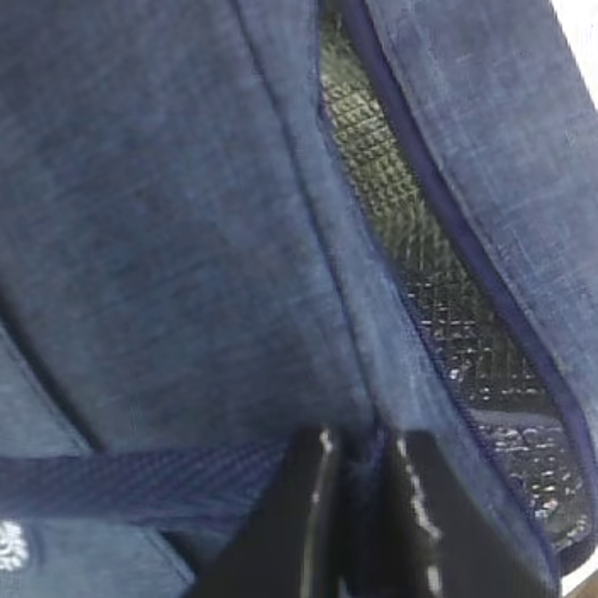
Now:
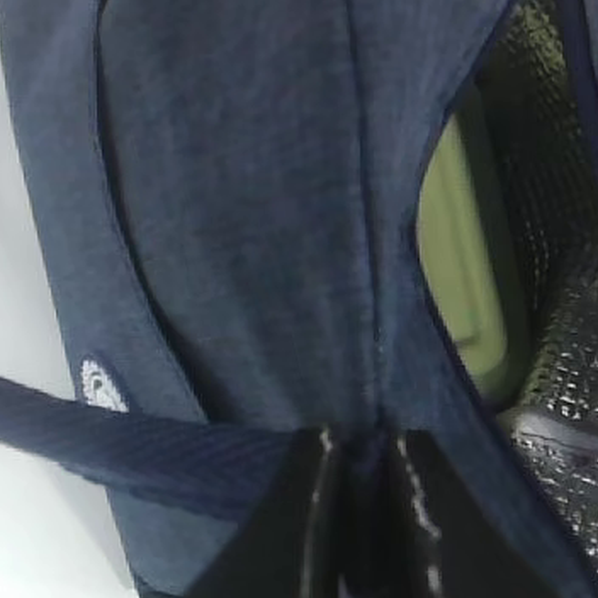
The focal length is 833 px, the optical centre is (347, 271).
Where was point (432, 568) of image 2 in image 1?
on the gripper
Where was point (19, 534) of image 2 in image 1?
out of view
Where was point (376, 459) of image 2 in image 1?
on the gripper
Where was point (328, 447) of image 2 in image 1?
on the gripper
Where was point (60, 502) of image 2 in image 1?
out of view
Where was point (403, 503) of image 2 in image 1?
on the gripper
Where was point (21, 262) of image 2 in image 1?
out of view
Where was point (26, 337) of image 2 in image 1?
out of view
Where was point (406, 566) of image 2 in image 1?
on the gripper
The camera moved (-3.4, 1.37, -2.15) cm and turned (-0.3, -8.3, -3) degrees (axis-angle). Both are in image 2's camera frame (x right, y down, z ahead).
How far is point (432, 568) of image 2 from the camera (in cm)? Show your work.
Same point in image 1: it moves with the camera, so can't triangulate
Estimated depth ≈ 8.2 cm
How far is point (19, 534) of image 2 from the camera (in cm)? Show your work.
Same point in image 1: out of view, so can't triangulate
Estimated depth ≈ 27.2 cm
